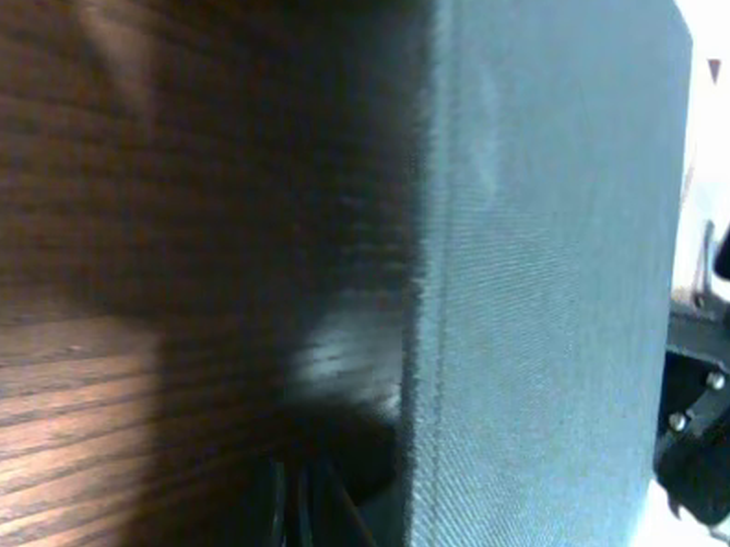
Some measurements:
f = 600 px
Prompt: Find the distance between pixel column 260, row 131 and pixel column 163, row 527. Measure in meters.
Response: About 0.095 m

Prompt: What depth would a depth sensor at the camera report for pixel column 257, row 26? Measure in meters.
Response: About 0.124 m

Prompt: how far is pixel column 28, row 279 from pixel column 295, row 174 in real life
Measure in meters.
Response: About 0.071 m

Prompt: Pixel column 729, row 361 or pixel column 163, row 527, farther from camera?
Response: Pixel column 729, row 361

Prompt: Report the depth value at pixel column 295, row 174. Measure in meters.
Response: About 0.147 m

Prompt: what depth is pixel column 47, row 349 at
Measure in meters.
Response: About 0.099 m

